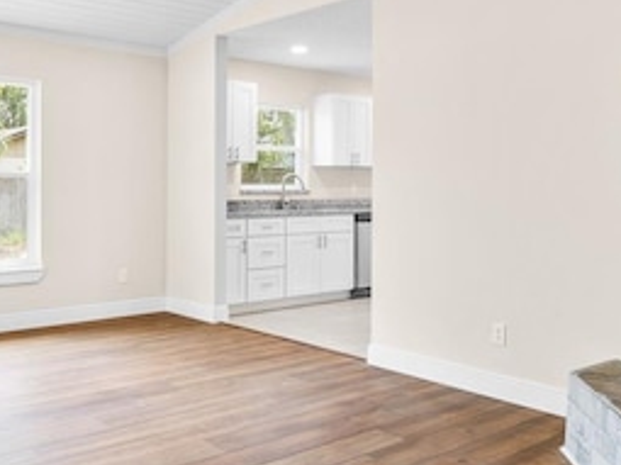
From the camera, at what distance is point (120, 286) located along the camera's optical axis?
624 cm

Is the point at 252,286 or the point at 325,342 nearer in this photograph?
the point at 325,342

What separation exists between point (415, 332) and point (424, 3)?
1.93 meters

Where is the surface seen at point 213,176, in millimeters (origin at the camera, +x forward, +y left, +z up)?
(5991, 824, 471)

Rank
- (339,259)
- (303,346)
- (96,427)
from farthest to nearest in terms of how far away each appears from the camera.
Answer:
(339,259)
(303,346)
(96,427)

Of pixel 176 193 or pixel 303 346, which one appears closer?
pixel 303 346

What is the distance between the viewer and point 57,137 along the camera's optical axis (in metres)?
5.76

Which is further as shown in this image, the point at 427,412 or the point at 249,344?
the point at 249,344

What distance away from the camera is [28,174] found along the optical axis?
5682mm

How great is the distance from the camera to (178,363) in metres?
4.67

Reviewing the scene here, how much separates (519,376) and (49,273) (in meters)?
3.70

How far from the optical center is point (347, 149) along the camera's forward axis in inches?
320

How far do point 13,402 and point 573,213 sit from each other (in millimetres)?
3010

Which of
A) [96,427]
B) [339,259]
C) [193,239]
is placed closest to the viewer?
[96,427]

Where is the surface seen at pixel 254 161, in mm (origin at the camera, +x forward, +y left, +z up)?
(7618, 610, 751)

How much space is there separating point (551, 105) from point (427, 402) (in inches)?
64.8

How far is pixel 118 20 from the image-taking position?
558 centimetres

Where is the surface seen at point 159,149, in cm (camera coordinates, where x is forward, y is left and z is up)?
(641, 137, 75)

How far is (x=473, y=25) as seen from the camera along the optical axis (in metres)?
4.06

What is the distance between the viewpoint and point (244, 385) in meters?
4.22

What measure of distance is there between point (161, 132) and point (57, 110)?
995mm

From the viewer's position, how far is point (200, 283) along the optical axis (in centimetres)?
616

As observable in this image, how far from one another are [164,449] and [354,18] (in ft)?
11.2
